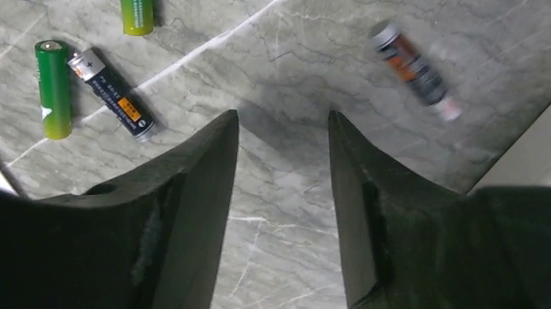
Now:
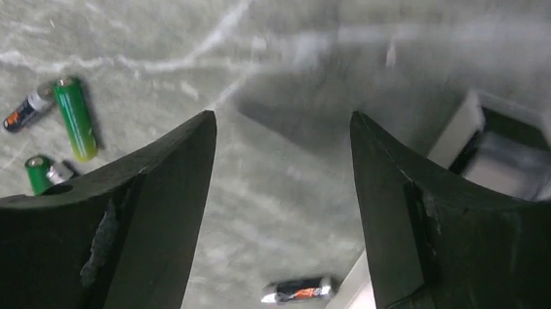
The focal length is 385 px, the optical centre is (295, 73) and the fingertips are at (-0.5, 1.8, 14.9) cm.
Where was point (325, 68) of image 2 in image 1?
out of view
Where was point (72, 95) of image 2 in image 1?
out of view
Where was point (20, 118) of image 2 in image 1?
out of view
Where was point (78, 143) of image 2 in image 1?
[135, 3]
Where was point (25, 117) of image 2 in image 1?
out of view
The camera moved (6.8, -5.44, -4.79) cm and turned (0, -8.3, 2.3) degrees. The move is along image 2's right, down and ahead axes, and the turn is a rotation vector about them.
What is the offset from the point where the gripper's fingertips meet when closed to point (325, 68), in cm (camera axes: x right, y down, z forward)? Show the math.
In image 1: out of view, so can't triangulate
Depth ≈ 14.2 cm
Right of the camera = (x - centre x) × depth / focal length = (325 - 295) × 14.2 / 385 = 1.1 cm
Down from the camera = (y - centre y) × depth / focal length = (68 - 73) × 14.2 / 385 = -0.2 cm
From the fingertips = (right, down, depth) - fingertips = (1.1, -0.2, 14.2) - (-0.5, 1.8, 14.9) = (1.6, -2.0, -0.7) cm
Is that point where the fingertips would close? no
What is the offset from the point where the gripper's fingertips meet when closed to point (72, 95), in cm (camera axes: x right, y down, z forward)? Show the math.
In image 1: out of view, so can't triangulate
Depth ≈ 17.1 cm
Right of the camera = (x - centre x) × depth / focal length = (72 - 295) × 17.1 / 385 = -9.9 cm
Down from the camera = (y - centre y) × depth / focal length = (95 - 73) × 17.1 / 385 = 1.0 cm
From the fingertips = (right, down, depth) - fingertips = (-9.9, 1.0, 17.1) - (-0.5, 1.8, 14.9) = (-9.4, -0.8, 2.2) cm
Is that point where the fingertips would close? no
